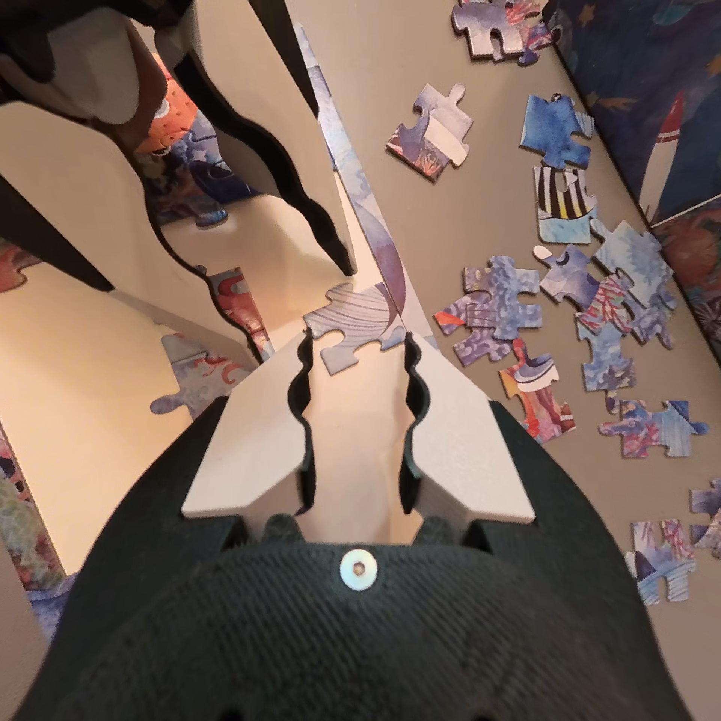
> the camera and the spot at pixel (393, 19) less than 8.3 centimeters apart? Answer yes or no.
no
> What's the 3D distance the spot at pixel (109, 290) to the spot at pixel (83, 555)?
approx 128 millimeters
